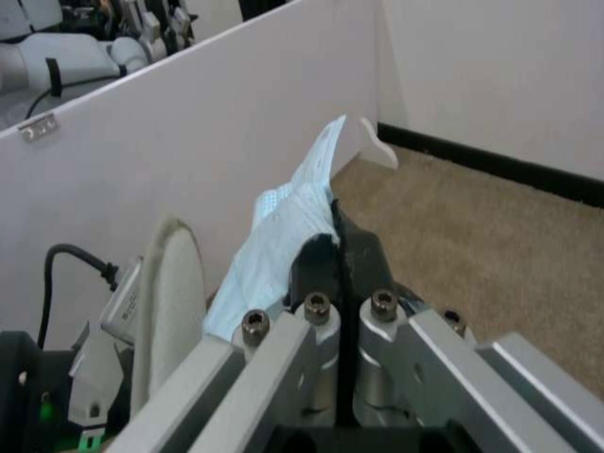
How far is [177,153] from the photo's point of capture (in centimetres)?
59.6

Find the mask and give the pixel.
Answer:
(282, 245)

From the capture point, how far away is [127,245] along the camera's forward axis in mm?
569

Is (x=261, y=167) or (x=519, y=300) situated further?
(x=261, y=167)

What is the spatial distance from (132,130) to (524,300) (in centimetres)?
78.1

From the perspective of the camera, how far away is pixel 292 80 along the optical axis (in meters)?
0.76

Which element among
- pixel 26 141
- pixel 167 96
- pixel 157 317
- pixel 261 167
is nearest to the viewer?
pixel 157 317

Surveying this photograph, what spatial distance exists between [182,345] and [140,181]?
1.433ft

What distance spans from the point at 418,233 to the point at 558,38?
427 mm

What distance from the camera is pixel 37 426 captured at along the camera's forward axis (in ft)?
0.61

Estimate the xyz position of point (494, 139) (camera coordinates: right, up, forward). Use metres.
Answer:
(0.524, 0.178, 0.829)

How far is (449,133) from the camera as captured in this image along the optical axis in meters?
0.91

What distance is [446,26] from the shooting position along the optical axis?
0.81 meters

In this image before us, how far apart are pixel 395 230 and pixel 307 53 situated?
407 millimetres

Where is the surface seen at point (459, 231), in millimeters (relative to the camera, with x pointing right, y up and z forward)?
(390, -9, 754)

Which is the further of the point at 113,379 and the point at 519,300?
the point at 519,300

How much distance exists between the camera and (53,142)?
457 millimetres

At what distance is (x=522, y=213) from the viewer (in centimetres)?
75.1
